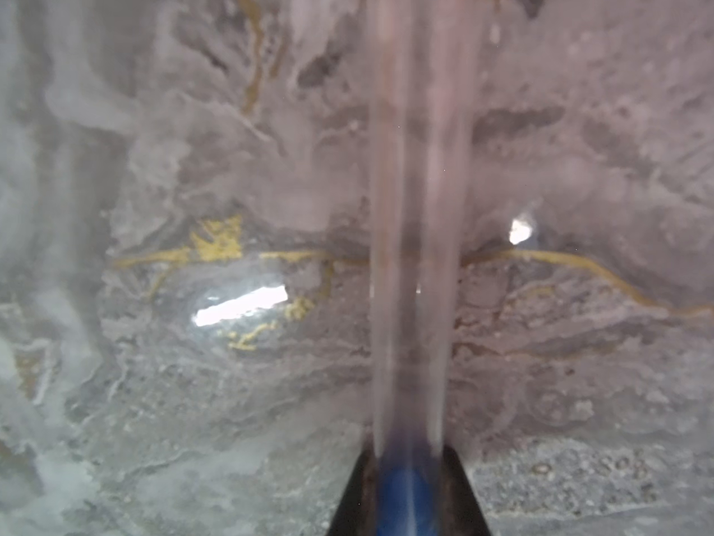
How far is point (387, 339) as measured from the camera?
0.258ft

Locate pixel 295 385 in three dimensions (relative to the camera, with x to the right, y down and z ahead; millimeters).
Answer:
(-13, 24, 87)

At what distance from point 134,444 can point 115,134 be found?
71mm

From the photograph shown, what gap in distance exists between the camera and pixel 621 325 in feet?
0.236

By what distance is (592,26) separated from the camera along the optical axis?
0.161ft

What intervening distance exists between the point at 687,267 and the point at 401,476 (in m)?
0.075

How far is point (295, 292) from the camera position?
0.075m

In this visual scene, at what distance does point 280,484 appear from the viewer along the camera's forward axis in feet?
0.340

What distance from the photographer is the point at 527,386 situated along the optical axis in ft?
0.267

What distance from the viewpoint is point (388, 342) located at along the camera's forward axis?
7.9 cm

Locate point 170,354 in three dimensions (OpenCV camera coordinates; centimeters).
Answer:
(-3.8, 1.7, 8.5)

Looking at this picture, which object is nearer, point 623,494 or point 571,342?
point 571,342

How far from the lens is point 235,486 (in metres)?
0.106

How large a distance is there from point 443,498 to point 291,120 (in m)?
0.074

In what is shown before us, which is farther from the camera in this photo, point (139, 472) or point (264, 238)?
point (139, 472)

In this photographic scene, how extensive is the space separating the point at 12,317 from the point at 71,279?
17mm

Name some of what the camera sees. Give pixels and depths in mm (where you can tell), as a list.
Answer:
- long clear glass test tube (417, 189)
- grey marble counter (97, 394): 92 mm

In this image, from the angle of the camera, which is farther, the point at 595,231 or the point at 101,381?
the point at 101,381
